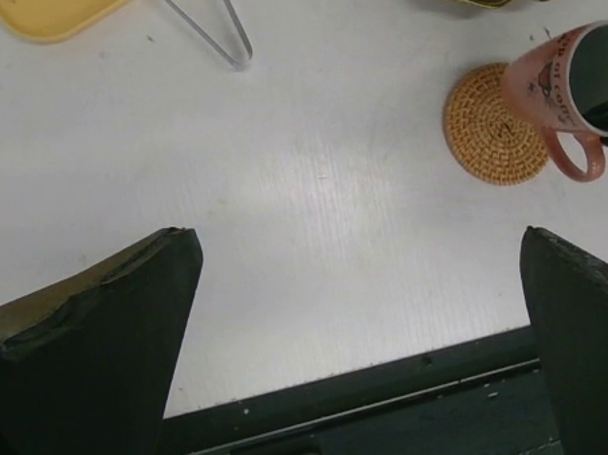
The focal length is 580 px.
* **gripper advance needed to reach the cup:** 0.202 m
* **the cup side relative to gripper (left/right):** right
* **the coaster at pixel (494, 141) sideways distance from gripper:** right 0.108 m
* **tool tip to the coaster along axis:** 0.239 m
